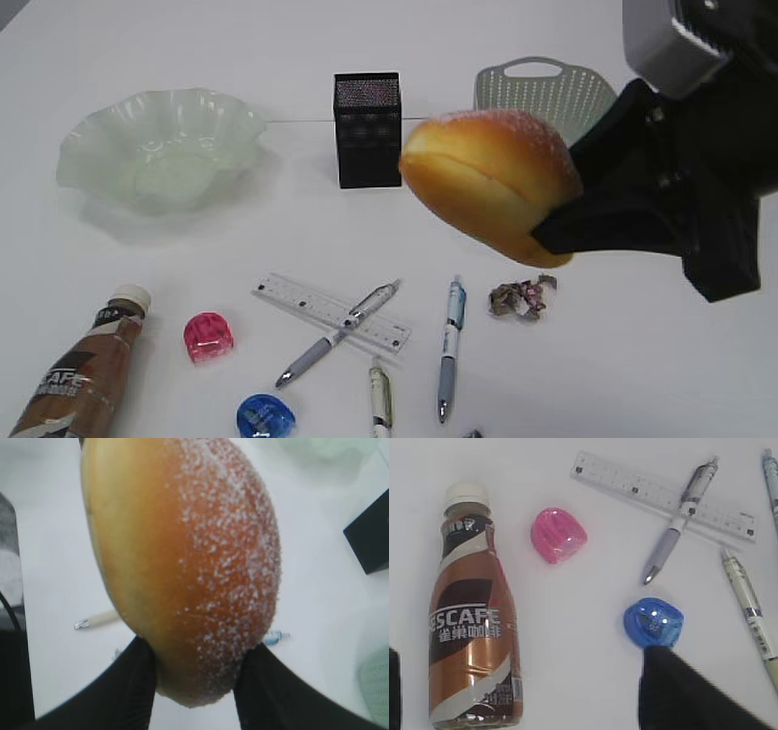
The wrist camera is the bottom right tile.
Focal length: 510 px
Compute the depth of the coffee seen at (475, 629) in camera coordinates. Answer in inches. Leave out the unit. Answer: 12.1
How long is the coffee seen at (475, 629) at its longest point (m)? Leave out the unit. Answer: 0.162
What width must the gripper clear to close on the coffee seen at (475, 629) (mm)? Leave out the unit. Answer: 54
